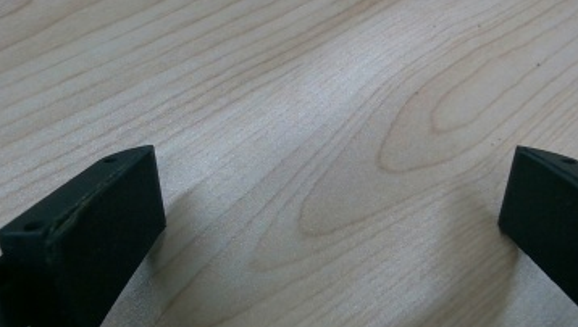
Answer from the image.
The camera depth at the surface at (294, 29) is 145 mm.
As the crow flies, the surface at (346, 115) to the surface at (131, 215) is 81 mm.
Measured from the camera, the surface at (523, 49) sits behind the surface at (535, 269) by 34 mm.
Looking through the camera, the surface at (565, 137) is about 126 mm away.
